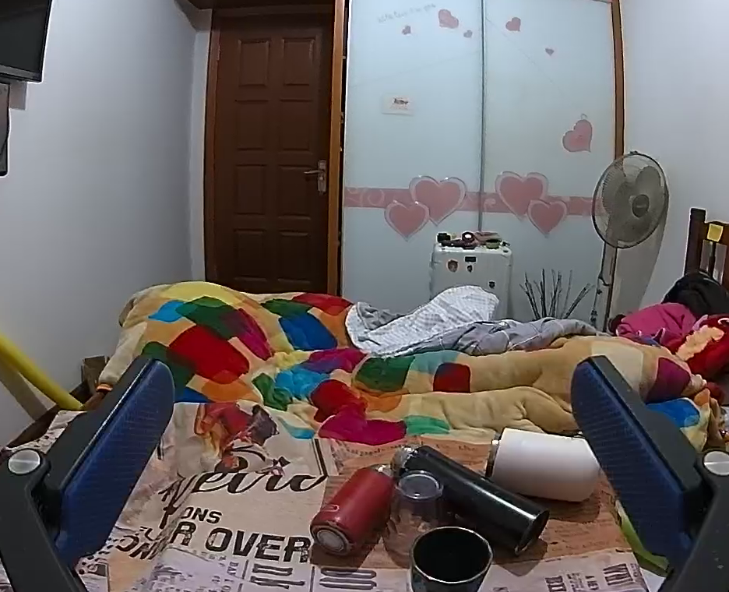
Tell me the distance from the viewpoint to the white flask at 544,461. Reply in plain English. Roughly 0.54 metres.
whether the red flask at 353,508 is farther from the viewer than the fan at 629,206 no
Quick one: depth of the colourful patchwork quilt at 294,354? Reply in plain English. The depth is 1.21 metres.
